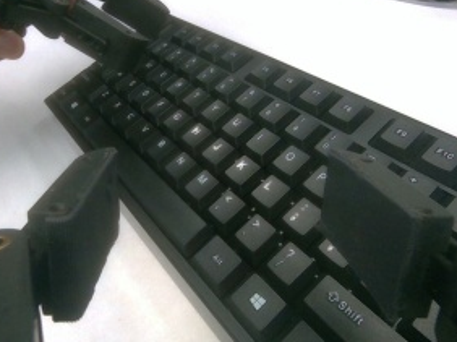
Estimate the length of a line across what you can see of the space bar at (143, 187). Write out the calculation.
Physical size ≈ 1.6 cm
Endpoints: (134, 196), (156, 175)
Apparent size = √((156 − 134)² + (196 − 175)²) = 30 px
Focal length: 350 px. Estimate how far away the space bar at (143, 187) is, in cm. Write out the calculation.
Depth = focal length × physical size / apparent size = 350 × 1.6 / 30 = 18.7 cm
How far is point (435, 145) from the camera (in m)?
0.15
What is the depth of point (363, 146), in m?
0.17
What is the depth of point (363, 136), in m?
0.17
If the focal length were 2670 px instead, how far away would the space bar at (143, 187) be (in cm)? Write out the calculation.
Depth = focal length × physical size / apparent size = 2670 × 1.6 / 30 = 142.4 cm
